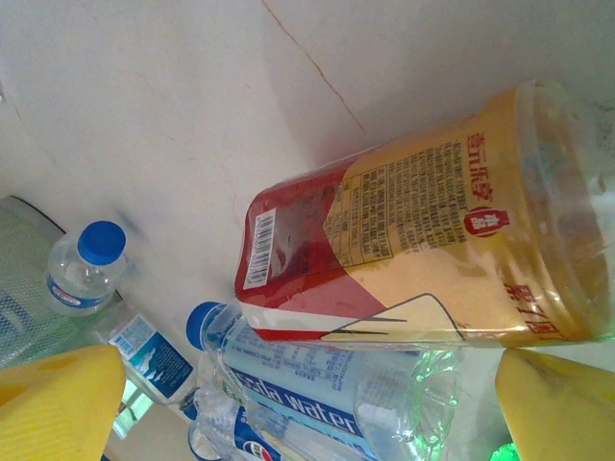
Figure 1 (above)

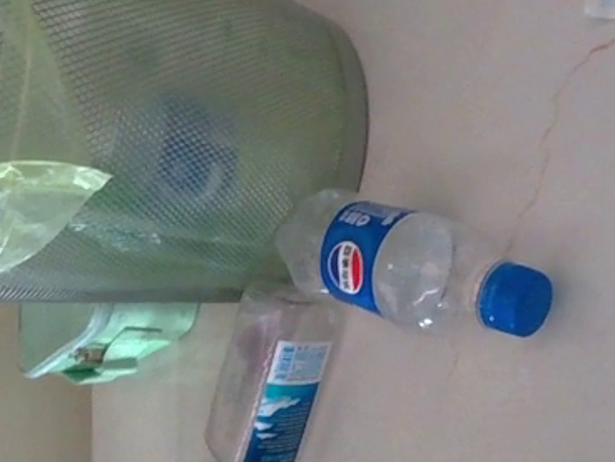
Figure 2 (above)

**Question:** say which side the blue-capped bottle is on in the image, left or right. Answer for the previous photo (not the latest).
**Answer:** Left.

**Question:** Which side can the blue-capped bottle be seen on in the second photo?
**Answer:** Right.

